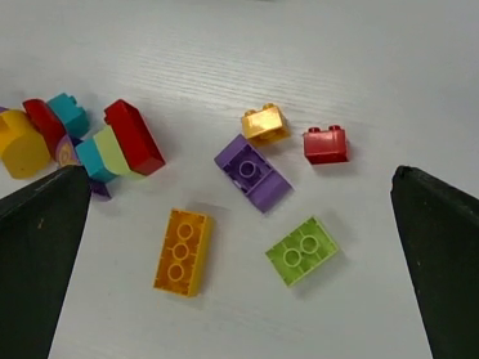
Input: Is the lime green brick at [309, 246] to your left, gripper-wise?
Output: No.
Input: Measure the sideways offset of the purple brick at [258, 179] from the jaws.
Output: 1.5 centimeters to the right.
Input: Is the purple brick at [258, 179] still farther away than 19 centimeters along the line the tool tip is pointing?
Output: No.
Input: tcp to the lime green brick at [309, 246] along the approach axis, how far
Output: ~8.7 centimeters.
